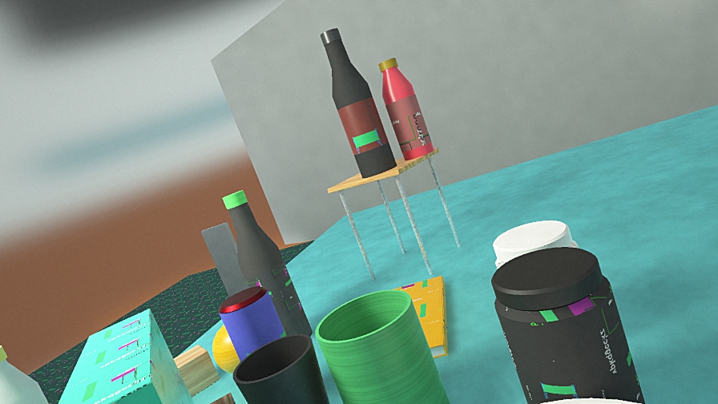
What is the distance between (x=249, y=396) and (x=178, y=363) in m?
0.297

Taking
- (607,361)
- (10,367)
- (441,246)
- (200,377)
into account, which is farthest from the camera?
(441,246)

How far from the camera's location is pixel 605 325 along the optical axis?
0.278 meters

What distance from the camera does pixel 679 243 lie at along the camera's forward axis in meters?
0.520

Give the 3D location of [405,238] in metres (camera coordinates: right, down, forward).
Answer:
(0.102, 0.079, 0.968)

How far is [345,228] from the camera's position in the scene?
1306 millimetres

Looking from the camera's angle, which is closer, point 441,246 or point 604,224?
point 604,224

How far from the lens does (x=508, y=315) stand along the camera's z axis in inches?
11.78

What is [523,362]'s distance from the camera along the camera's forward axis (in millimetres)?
302

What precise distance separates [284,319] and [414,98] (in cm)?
39.6

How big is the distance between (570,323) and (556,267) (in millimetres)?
40

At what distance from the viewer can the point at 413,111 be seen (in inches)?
28.17

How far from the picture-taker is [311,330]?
0.654 meters

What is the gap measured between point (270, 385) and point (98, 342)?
0.573 ft

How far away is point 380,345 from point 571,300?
140mm

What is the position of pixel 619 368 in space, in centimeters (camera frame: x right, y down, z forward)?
(16.6, 10.6, 28.3)

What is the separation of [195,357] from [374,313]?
0.313 meters

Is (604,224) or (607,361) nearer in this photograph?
(607,361)

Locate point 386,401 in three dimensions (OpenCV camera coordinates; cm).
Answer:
(2.1, 15.5, 34.4)

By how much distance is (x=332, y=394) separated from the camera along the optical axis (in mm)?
476

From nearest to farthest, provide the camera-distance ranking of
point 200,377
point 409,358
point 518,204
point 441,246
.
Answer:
point 409,358, point 200,377, point 441,246, point 518,204

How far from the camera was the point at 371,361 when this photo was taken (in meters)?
0.339
